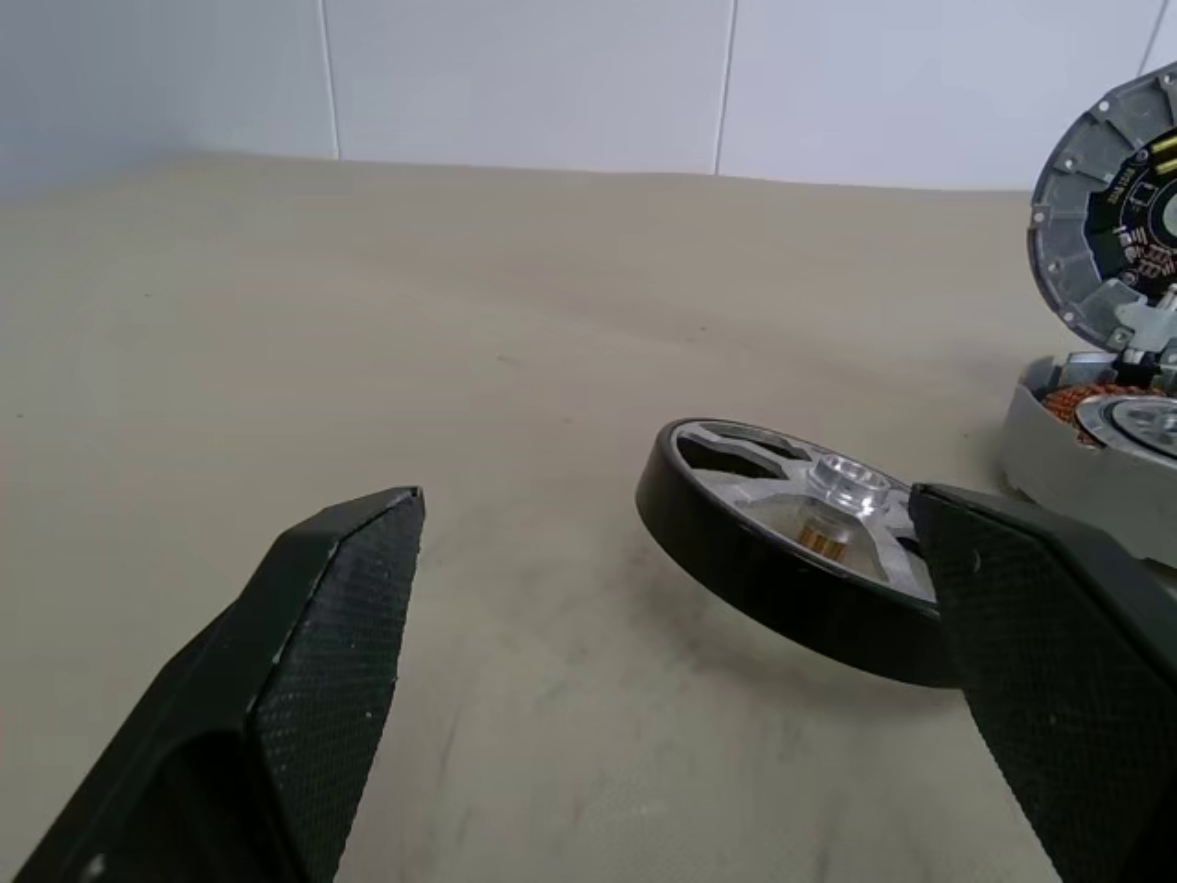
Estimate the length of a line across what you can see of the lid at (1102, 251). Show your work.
Real size ≈ 7.3 cm
Edge pixels: (1102, 100), (1102, 346)
Size in pixels = 346 - 100 = 246 px
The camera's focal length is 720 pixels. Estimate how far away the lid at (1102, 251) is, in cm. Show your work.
Depth = focal length * real size / size in pixels = 720 * 7.3 / 246 = 21.4 cm
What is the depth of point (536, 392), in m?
0.23
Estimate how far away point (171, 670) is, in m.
0.06
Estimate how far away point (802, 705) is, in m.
0.13
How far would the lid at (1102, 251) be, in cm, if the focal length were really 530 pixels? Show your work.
Depth = focal length * real size / size in pixels = 530 * 7.3 / 246 = 15.7 cm
